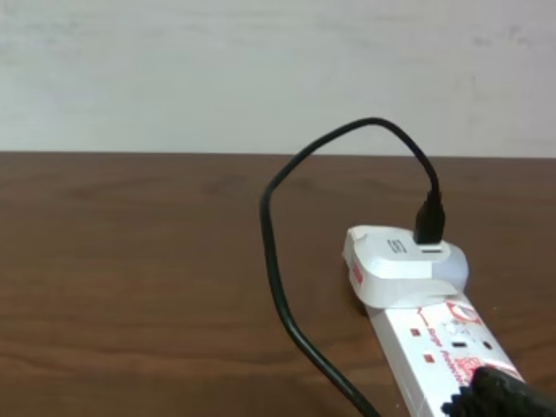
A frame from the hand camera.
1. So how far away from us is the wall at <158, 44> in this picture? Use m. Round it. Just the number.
0.56
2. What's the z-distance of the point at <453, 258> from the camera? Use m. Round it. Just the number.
0.36
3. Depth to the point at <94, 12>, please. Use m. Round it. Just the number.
0.53
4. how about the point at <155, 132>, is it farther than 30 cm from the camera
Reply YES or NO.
YES
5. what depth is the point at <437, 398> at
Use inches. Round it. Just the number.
12
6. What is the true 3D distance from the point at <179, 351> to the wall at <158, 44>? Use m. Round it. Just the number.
0.36
